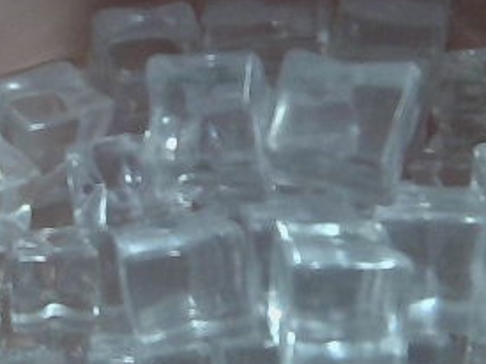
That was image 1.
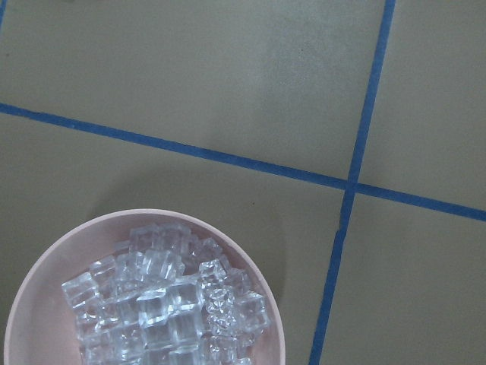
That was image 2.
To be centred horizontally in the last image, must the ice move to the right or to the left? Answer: right
